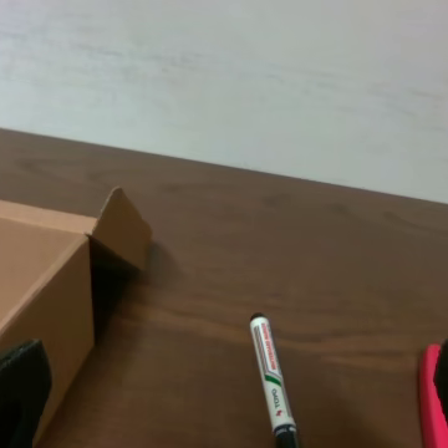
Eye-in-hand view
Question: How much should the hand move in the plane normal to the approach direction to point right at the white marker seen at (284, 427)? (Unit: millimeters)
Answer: right by 29 mm and down by 151 mm

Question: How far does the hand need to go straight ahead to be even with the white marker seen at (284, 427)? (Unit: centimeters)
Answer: 10.4 cm

